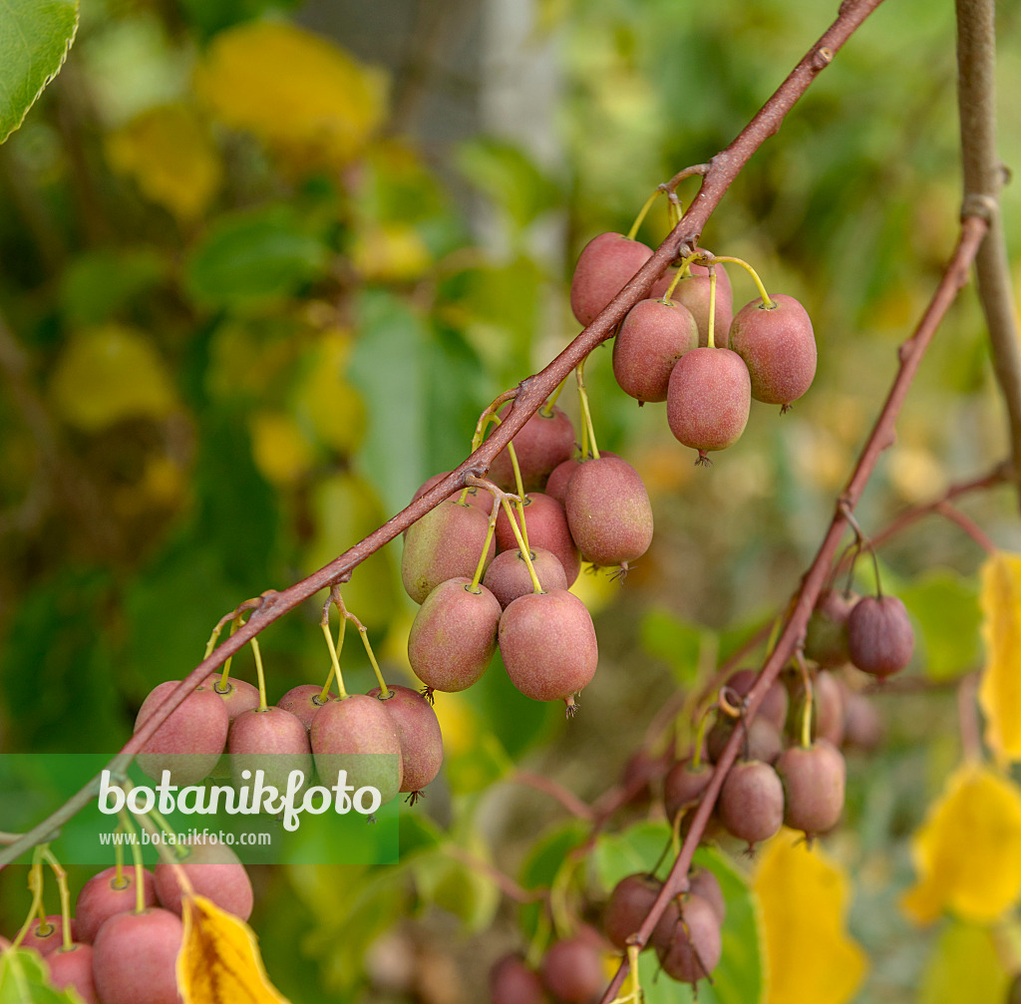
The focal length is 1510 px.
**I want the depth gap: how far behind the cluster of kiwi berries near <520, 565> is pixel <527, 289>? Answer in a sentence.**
Relative to the camera, pixel <527, 289> is deeper than the cluster of kiwi berries near <520, 565> by 31.2cm.

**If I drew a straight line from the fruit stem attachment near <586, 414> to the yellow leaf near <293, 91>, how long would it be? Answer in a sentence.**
As the crow flies, the fruit stem attachment near <586, 414> to the yellow leaf near <293, 91> is 43.1cm.

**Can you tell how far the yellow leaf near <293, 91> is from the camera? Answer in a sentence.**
In this image, the depth of the yellow leaf near <293, 91> is roughly 72.1cm.

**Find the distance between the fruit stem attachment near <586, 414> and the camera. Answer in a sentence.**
Relative to the camera, the fruit stem attachment near <586, 414> sits at a depth of 34.6cm.

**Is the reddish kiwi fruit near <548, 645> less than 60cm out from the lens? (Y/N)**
Y

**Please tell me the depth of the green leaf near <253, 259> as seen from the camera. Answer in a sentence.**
Along the camera's viewing axis, the green leaf near <253, 259> is 64.1cm out.

